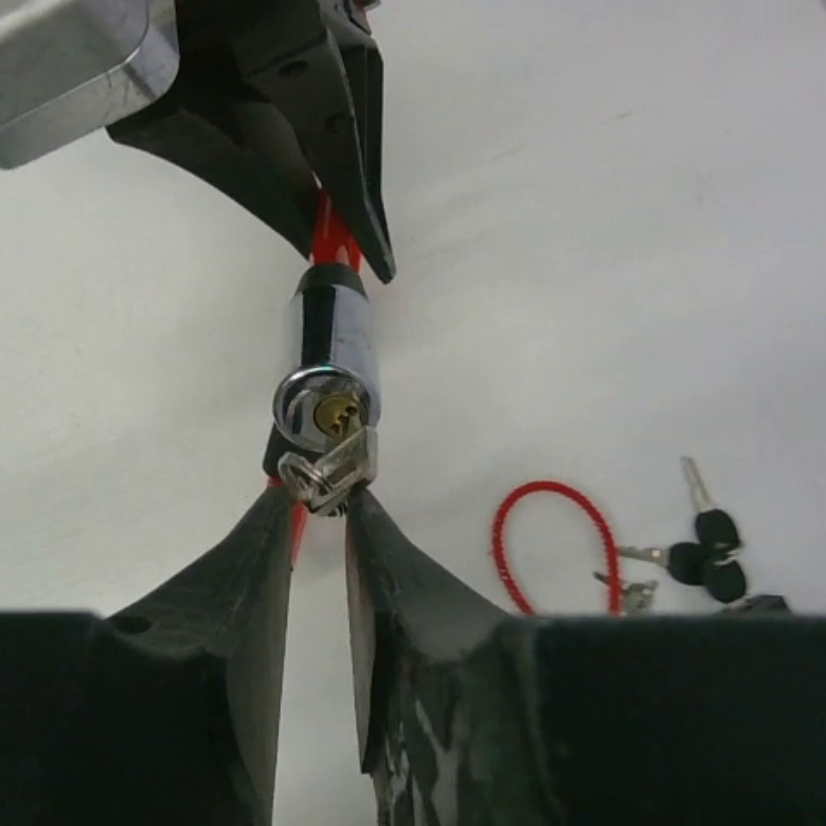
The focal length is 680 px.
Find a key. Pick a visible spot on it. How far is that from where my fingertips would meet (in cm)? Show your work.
Where the fingertips would meet: pixel (317, 505), depth ≈ 14.9 cm
Key: pixel (684, 558), depth ≈ 35.0 cm
Forward = object depth - fingertip depth = 35.0 - 14.9 = 20.1 cm
Right of the fingertips ≈ 19.0 cm
Down from the fingertips ≈ 5.3 cm
Total distance = √(forward² + right² + down²) = √(20.1² + 19.0² + 5.3²) = 28.2 cm
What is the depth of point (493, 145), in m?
0.422
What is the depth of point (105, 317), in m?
0.370
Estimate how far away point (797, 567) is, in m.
0.358
